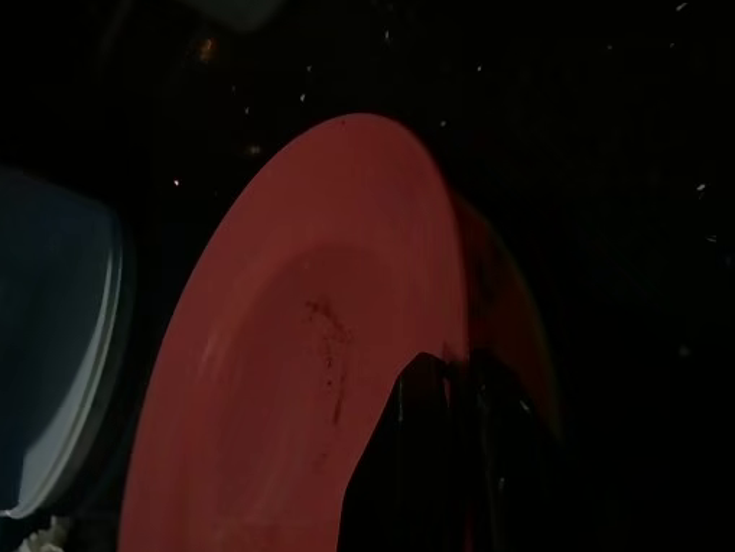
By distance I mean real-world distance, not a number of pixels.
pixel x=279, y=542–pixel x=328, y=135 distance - 121 mm
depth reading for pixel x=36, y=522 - 409 mm
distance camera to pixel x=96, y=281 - 382 mm
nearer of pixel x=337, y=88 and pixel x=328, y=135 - pixel x=328, y=135
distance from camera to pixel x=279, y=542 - 166 mm
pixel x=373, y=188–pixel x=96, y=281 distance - 281 mm
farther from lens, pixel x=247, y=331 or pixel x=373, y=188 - pixel x=247, y=331
